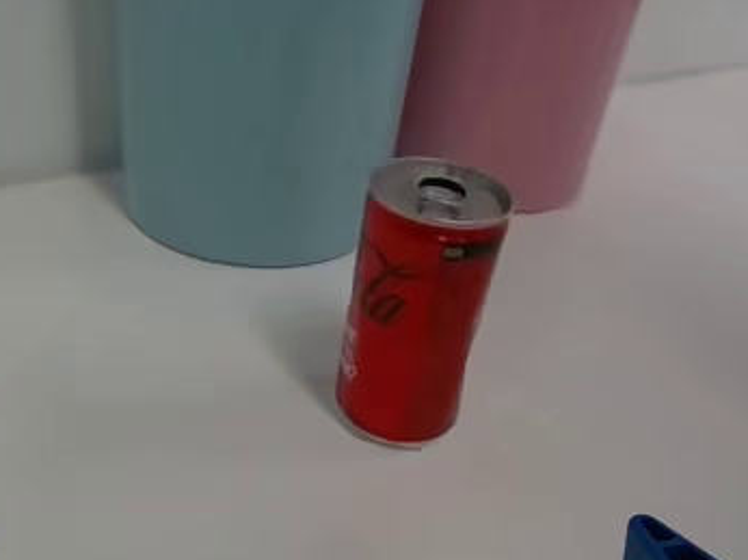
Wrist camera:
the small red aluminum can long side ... 10.9 centimetres
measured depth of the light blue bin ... 36.8 centimetres
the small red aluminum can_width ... 4.6 centimetres
